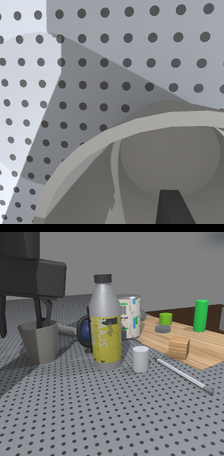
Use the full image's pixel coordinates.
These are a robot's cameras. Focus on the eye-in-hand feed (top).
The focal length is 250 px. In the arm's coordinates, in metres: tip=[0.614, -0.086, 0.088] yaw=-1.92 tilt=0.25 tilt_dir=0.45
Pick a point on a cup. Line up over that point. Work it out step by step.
Cup: pixel (185, 159)
Where the gripper would land: (80, 198)
Gap right in the picture ≈ 0.043 m
Gap up in the picture ≈ 0.001 m
Picture right, in the arm's axes = (cos(yaw), sin(yaw)) = (cos(-1.92), sin(-1.92)) = (-0.342, -0.940)
Picture up, in the arm's axes = (-sin(yaw), cos(yaw)) = (0.940, -0.342)
Move = gap right × picture right + gap up × picture up = 0.043 × (-0.342, -0.940) + 0.001 × (0.940, -0.342) = (-0.014, -0.041) m
Target = tip + move = (0.614, -0.086) + (-0.014, -0.041) = (0.600, -0.127) m
Distance to move = √((-0.014)² + (-0.041)²) = 0.043 m
Already lined up (within 0.02 m)? 0.043 ≥ 0.02, so no
